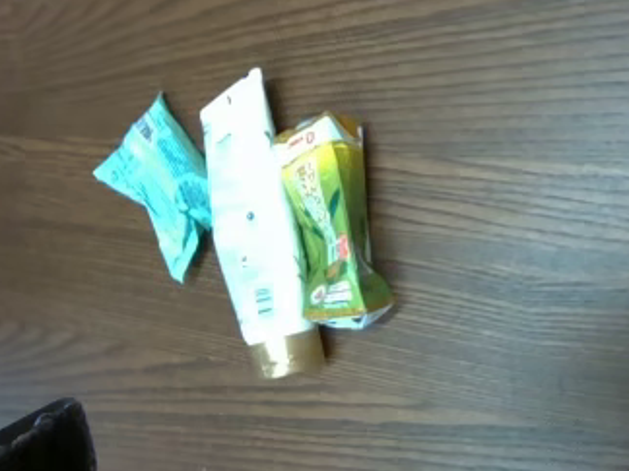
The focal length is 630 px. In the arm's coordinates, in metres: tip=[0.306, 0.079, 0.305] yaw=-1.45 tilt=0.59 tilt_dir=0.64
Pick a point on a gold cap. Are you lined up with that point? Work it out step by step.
Gold cap: pixel (284, 355)
Spot straight below the gripper: (553, 295)
Offset right in the image ≈ -0.166 m
Offset up in the image ≈ -0.040 m
Image right, in the arm's axes = (cos(yaw), sin(yaw)) = (cos(-1.45), sin(-1.45)) = (0.121, -0.993)
Image up, in the arm's axes = (-sin(yaw), cos(yaw)) = (0.993, 0.121)
Move = offset right × image right + offset up × image up = -0.166 × (0.121, -0.993) + (-0.040) × (0.993, 0.121) = (-0.060, 0.160) m
Goal = tip + move = (0.306, 0.079) + (-0.060, 0.160) = (0.246, 0.239) m
Length of the move = √((-0.060)² + 0.160²) = 0.171 m
Lined up (within 0.02 m)? 0.171 ≥ 0.02, so no
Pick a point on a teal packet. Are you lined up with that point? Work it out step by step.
Teal packet: pixel (154, 171)
Spot straight below the gripper: (553, 295)
Offset right in the image ≈ -0.289 m
Offset up in the image ≈ 0.085 m
Image right, in the arm's axes = (cos(yaw), sin(yaw)) = (cos(-1.45), sin(-1.45)) = (0.121, -0.993)
Image up, in the arm's axes = (-sin(yaw), cos(yaw)) = (0.993, 0.121)
Move = offset right × image right + offset up × image up = -0.289 × (0.121, -0.993) + 0.085 × (0.993, 0.121) = (0.049, 0.297) m
Goal = tip + move = (0.306, 0.079) + (0.049, 0.297) = (0.355, 0.376) m
Length of the move = √(0.049² + 0.297²) = 0.301 m
Lined up (within 0.02 m)? 0.301 ≥ 0.02, so no
